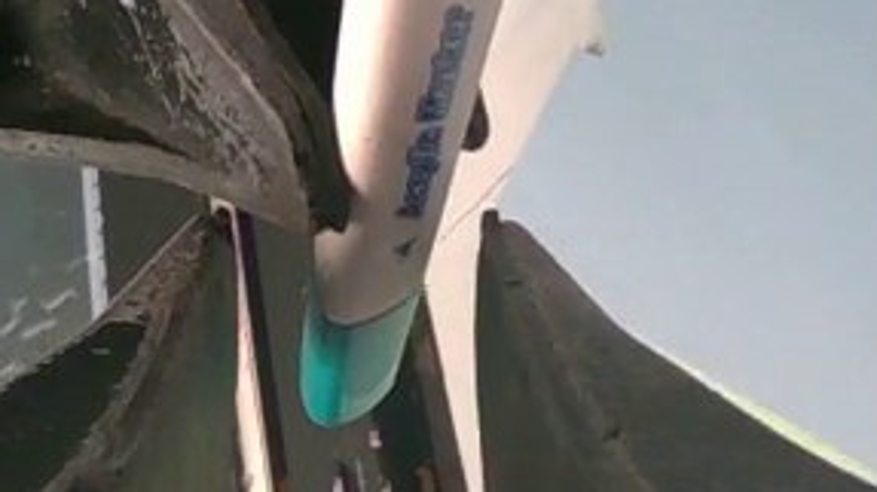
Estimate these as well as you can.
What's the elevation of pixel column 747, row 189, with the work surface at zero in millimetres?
0 millimetres.
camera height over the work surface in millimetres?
326 millimetres.
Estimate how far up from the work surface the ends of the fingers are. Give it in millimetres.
216 millimetres.
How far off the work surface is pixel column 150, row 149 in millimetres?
236 millimetres.
